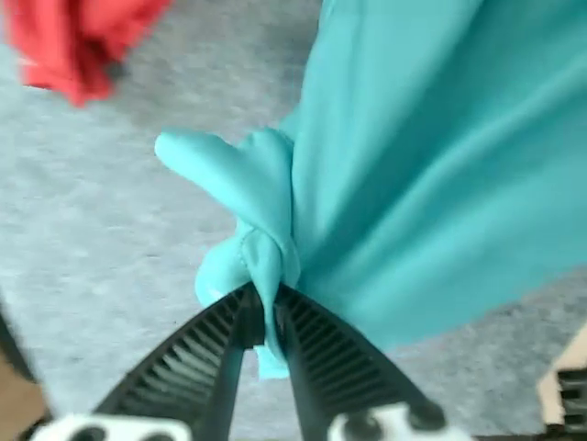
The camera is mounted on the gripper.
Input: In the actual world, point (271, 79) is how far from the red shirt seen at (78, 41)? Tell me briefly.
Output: Point (271, 79) and the red shirt seen at (78, 41) sit about 10 cm from each other.
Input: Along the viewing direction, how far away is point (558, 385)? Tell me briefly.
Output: From the lens, point (558, 385) is about 24 cm away.
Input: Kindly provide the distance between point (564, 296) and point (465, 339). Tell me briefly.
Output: Point (465, 339) lies at a distance from point (564, 296) of about 6 cm.
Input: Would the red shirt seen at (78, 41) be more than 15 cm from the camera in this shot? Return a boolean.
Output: true
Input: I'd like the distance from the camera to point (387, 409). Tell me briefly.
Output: Seen from the camera, point (387, 409) lies at a depth of 8 cm.
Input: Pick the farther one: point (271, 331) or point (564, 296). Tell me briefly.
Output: Ranking point (271, 331) and point (564, 296) by depth, the farther comes out as point (564, 296).
